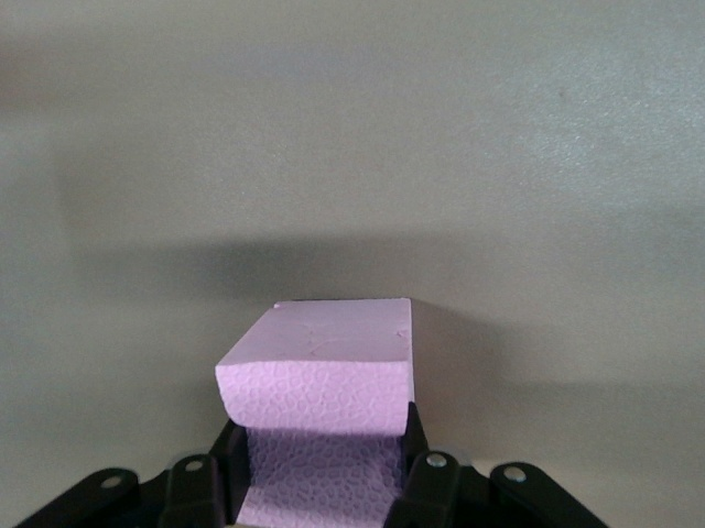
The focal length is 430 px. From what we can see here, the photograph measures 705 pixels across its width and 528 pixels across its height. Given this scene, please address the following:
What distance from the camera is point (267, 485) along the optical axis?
0.134 metres

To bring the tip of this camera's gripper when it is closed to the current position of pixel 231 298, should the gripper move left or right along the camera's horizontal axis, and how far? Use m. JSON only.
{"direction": "left", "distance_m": 0.048}

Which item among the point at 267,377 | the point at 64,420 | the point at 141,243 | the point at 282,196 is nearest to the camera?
the point at 267,377

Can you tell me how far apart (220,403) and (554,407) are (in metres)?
0.155

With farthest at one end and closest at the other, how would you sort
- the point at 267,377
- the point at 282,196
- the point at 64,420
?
1. the point at 64,420
2. the point at 282,196
3. the point at 267,377

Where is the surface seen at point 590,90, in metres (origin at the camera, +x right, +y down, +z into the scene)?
(0.087, -0.065, 0.156)

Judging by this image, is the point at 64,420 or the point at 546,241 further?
the point at 64,420

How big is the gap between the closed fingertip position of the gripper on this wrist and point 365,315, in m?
0.043

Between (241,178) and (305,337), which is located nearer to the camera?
(305,337)

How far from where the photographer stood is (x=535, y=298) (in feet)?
0.562

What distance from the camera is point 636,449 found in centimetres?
17.1

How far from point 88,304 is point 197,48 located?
0.142m

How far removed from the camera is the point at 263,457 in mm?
132

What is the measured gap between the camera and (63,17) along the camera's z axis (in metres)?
0.203

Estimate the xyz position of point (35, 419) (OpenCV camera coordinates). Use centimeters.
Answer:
(-18.6, 9.0, 24.6)

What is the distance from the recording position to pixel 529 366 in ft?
0.577

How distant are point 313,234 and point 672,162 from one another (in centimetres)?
14.1

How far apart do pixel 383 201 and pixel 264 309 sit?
0.075 meters

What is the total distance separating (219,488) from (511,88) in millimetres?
166

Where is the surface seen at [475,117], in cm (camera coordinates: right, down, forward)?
(4.7, -5.8, 16.7)

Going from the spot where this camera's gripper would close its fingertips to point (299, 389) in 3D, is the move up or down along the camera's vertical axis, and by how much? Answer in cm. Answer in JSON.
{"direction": "up", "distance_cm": 2.3}

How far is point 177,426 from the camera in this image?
22.2 centimetres

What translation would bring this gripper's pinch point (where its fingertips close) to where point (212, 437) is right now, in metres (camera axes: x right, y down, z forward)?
(-0.063, 0.029, 0.054)

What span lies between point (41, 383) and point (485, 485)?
250mm

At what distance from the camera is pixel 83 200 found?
0.216m

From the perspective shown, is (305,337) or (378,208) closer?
(305,337)

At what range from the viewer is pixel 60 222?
222 millimetres
